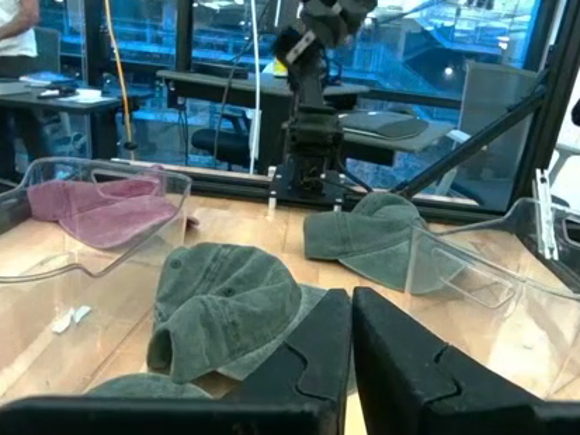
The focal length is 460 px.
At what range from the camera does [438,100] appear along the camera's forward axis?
2574 mm

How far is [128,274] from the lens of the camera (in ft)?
1.357

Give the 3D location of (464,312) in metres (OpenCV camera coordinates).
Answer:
(0.155, 0.084, 0.397)

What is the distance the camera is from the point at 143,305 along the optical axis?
1.398 ft

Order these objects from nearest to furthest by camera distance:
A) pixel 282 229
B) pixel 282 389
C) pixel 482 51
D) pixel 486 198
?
pixel 282 389 → pixel 282 229 → pixel 486 198 → pixel 482 51

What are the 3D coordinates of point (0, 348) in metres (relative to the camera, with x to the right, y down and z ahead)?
(-0.222, 0.101, 0.350)

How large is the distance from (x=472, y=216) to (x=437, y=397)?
800mm

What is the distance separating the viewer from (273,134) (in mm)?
1154

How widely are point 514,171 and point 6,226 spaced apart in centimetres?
77.3

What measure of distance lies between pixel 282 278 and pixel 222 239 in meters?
0.245

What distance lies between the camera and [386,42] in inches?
99.83

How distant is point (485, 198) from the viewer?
2.738 feet

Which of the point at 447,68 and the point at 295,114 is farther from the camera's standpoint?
the point at 447,68

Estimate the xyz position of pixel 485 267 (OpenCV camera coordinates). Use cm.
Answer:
(15.5, 4.0, 35.5)

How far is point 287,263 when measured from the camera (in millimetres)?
553

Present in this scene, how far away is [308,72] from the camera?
644 mm

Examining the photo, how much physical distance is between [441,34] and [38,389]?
267.3cm

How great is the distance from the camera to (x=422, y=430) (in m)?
0.058

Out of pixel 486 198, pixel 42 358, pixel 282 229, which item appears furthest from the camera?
pixel 486 198

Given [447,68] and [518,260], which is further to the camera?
[447,68]

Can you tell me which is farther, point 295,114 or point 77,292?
point 295,114

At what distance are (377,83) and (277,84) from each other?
1586mm

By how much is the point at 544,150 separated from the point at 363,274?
404 mm
